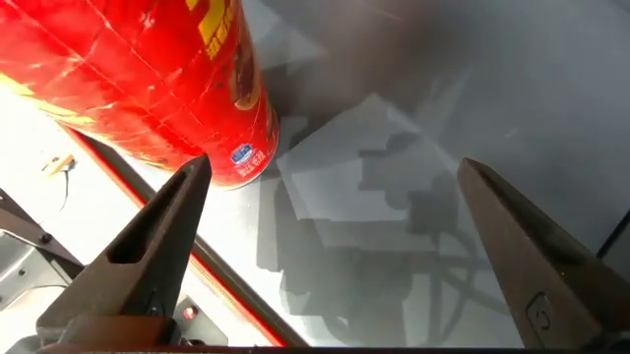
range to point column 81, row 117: 83 mm
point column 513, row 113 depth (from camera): 210 mm
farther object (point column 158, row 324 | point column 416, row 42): Point column 416, row 42
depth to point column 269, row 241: 203 mm
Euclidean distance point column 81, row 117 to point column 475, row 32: 231 mm
